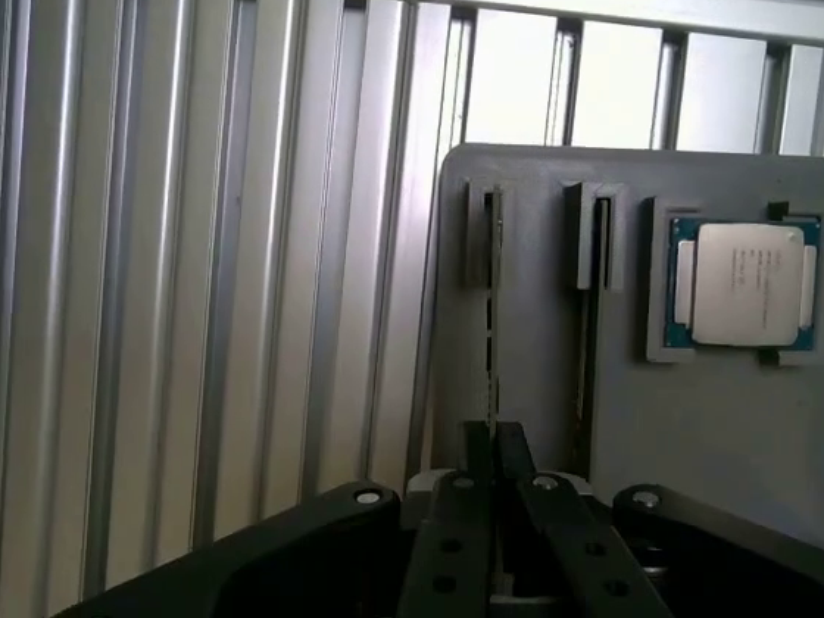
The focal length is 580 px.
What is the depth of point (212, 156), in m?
0.213
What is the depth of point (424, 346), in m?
0.217
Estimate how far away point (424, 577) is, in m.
0.077
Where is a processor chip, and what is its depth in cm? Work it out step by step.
Pixel: (749, 265)
Opposite edges: (745, 345), (751, 224)
Size in pixels = sqrt((751 - 745)**2 + (345 - 224)**2) = 121 px
Actual size ~ 4.1 cm
Distance from the camera = focal length * actual size / size in pixels = 580 * 4.1 / 121 = 19.7 cm
